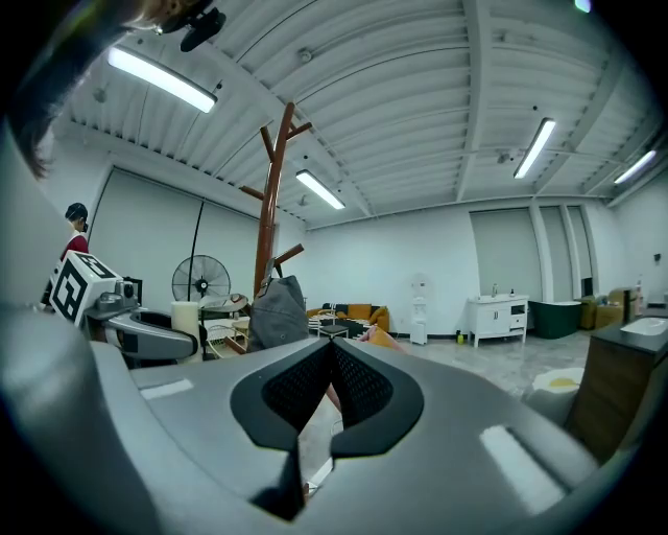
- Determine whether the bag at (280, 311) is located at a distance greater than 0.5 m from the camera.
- No.
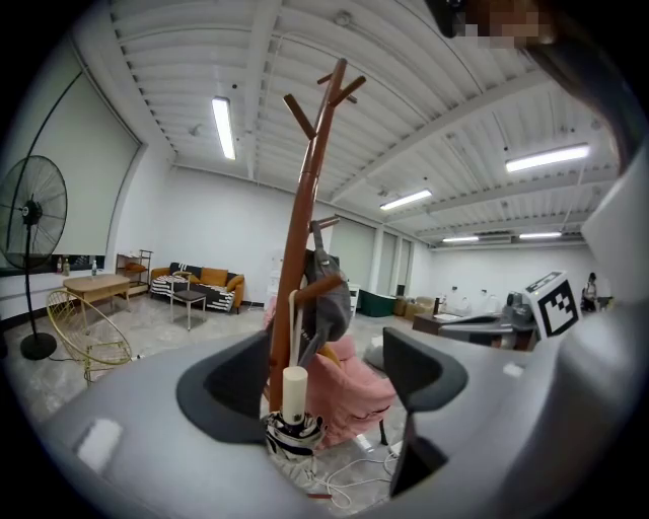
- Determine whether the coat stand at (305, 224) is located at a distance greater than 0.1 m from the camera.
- Yes.
